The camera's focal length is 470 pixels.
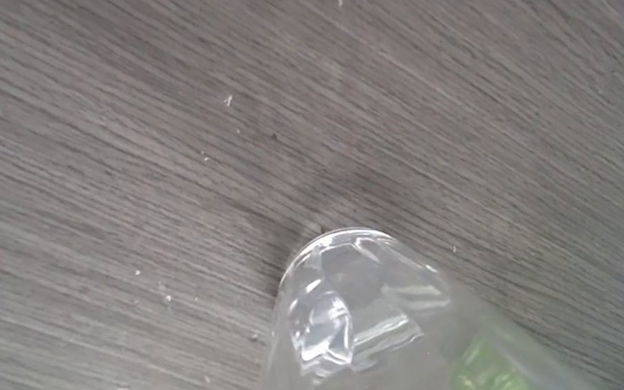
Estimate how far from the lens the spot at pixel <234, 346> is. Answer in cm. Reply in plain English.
18 cm, roughly.
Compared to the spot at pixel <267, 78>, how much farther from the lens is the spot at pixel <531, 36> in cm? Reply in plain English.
The spot at pixel <531, 36> is farther by 5 cm.
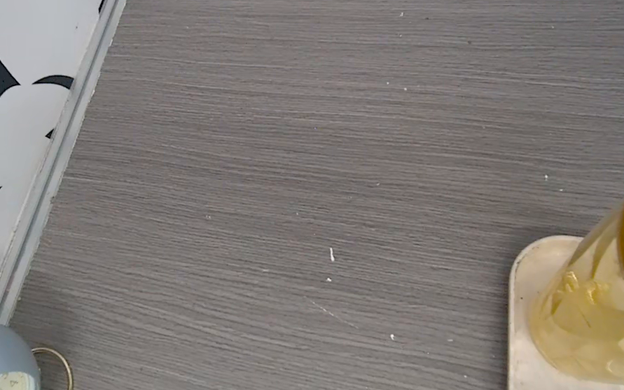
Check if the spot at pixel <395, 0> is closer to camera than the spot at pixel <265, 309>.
no
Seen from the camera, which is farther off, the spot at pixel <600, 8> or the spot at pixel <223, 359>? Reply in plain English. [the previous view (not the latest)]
the spot at pixel <600, 8>
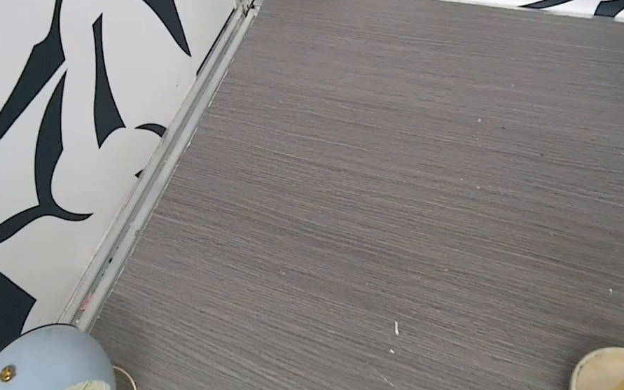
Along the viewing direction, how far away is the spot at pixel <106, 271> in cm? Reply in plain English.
42 cm.
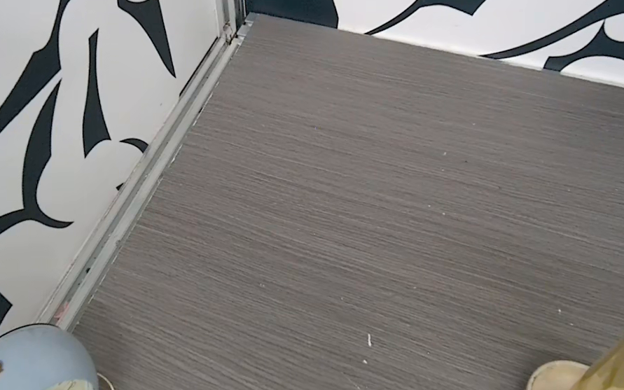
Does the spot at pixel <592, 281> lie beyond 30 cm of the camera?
yes
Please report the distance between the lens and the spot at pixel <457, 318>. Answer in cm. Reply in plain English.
41 cm.
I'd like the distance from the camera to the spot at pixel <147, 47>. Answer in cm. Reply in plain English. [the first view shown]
The spot at pixel <147, 47> sits about 15 cm away.
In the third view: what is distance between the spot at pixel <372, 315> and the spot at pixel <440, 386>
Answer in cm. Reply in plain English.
My estimate is 7 cm.
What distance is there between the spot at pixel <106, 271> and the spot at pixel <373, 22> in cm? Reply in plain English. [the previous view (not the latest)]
Around 39 cm, point to point.
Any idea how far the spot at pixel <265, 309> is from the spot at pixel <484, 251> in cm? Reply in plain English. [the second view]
That's roughly 16 cm.
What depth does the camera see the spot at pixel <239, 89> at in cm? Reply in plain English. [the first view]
Roughly 17 cm.
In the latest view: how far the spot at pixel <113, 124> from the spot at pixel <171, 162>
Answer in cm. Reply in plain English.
That's roughly 7 cm.
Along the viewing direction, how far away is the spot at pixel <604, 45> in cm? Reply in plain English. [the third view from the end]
The camera is 41 cm from the spot at pixel <604, 45>.
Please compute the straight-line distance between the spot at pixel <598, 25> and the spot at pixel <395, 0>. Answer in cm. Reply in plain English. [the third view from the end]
Estimated: 16 cm.
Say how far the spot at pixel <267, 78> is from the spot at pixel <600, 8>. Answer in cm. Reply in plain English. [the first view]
I get 16 cm.
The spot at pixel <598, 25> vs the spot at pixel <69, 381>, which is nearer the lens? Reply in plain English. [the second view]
The spot at pixel <69, 381>.
